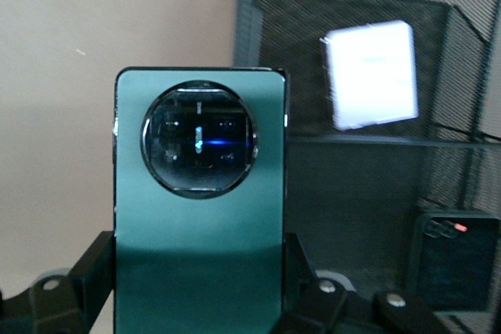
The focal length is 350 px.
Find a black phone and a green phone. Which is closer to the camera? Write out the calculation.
Black phone: at (456, 258), depth ≈ 27.1 cm
Green phone: at (198, 201), depth ≈ 13.8 cm
Compare the depths: 13.8 < 27.1
Answer: green phone
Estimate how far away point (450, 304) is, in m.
0.276
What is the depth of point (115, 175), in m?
0.139
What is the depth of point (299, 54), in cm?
37.0
